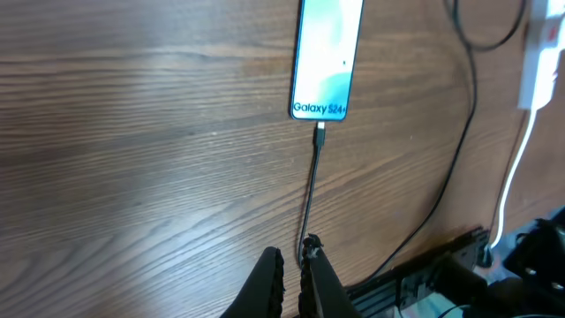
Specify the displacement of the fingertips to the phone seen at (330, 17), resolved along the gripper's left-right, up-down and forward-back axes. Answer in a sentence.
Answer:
That's 5.0 cm right, 7.5 cm up and 26.6 cm forward.
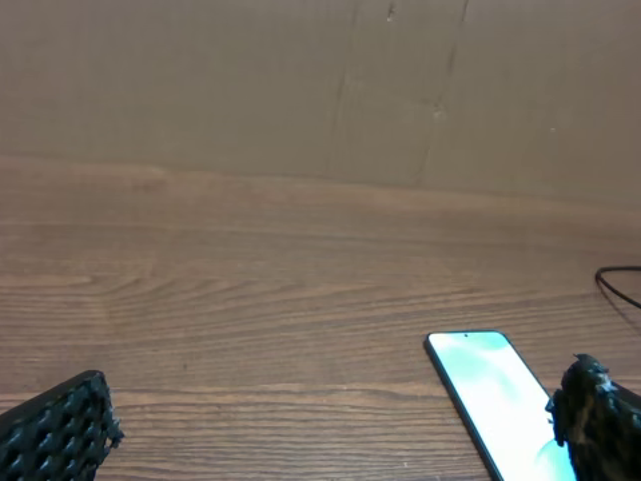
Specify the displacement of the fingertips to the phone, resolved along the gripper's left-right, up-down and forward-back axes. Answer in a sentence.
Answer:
That's 13.1 cm right, 17.1 cm down and 16.7 cm forward.
